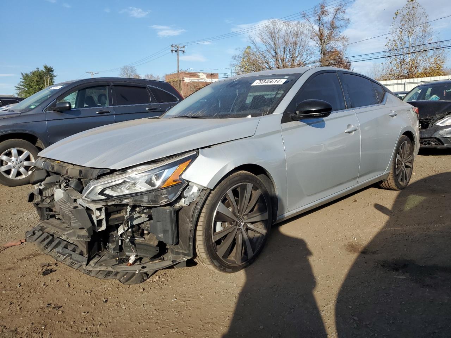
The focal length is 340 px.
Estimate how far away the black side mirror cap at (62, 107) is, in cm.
585.5
